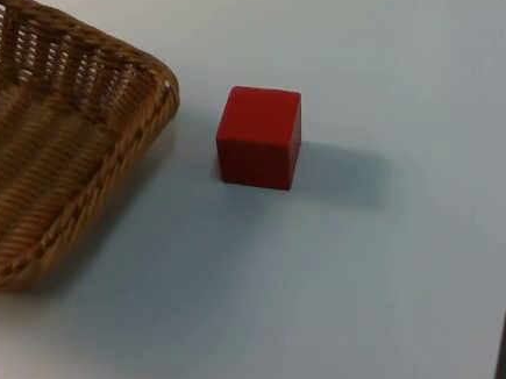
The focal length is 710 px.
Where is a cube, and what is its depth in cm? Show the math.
Location: (259, 136)
Edge pixels: (252, 186), (265, 88)
Apparent size = sqrt((265 - 252)^2 + (186 - 88)^2) = 99 px
Actual size ≈ 6.9 cm
Depth = focal length * actual size / apparent size = 710 * 6.9 / 99 = 49.5 cm
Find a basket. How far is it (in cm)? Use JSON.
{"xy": [85, 199], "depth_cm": 44.1}
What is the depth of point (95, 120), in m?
0.53
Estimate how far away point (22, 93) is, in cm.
54.3
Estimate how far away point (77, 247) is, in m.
0.47
